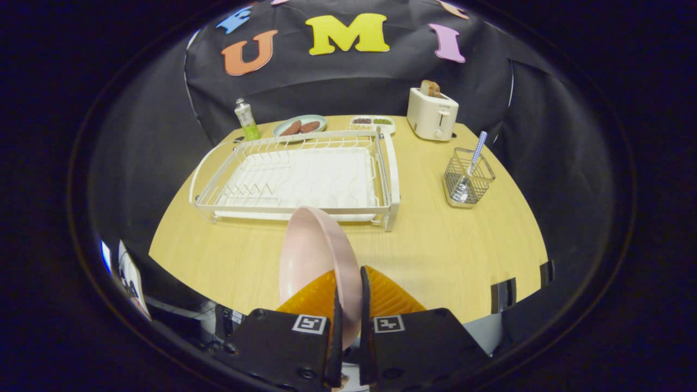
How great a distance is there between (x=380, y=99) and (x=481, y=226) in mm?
715

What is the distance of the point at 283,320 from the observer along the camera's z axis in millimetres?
60

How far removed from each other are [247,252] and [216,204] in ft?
0.66

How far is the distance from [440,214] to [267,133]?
0.72 m

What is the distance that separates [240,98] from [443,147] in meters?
0.75

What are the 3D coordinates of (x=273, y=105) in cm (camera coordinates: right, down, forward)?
(-39.1, -53.5, 66.9)

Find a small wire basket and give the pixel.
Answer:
(468,177)

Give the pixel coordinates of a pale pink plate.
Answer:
[311,256]

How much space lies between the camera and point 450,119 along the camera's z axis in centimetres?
41.7

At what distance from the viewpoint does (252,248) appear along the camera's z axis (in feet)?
0.92

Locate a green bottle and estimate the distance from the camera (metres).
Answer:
(246, 120), 0.475 metres

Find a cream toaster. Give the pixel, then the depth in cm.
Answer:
(432, 113), 42.2 cm

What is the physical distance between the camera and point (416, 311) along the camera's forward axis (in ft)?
0.24

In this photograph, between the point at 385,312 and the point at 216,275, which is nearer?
the point at 385,312

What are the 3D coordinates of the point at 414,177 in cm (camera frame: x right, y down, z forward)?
(15.2, -6.5, 41.5)

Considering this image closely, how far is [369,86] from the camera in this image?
613mm

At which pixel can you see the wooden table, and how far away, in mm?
(446,245), 279 mm

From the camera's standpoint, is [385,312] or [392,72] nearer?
[385,312]

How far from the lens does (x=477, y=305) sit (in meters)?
0.18

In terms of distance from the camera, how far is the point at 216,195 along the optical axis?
38.1 centimetres

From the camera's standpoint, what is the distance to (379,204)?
0.35 metres

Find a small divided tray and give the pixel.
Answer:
[372, 123]
